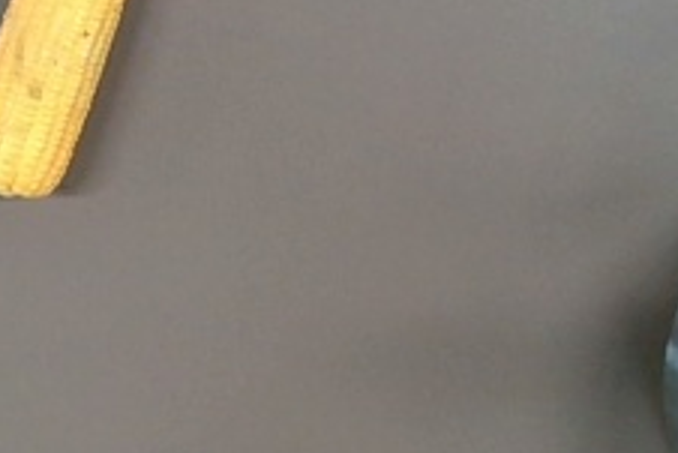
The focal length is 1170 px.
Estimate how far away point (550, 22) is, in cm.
56.4
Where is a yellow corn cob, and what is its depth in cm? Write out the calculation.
Pixel: (37, 88)
Opposite edges: (6, 15), (107, 51)
Size in the image = sqrt((107 - 6)^2 + (51 - 15)^2) = 107 px
Real size ≈ 4.8 cm
Depth = focal length * real size / size in the image = 1170 * 4.8 / 107 = 52.5 cm
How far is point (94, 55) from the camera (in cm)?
52.4
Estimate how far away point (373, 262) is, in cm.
58.7
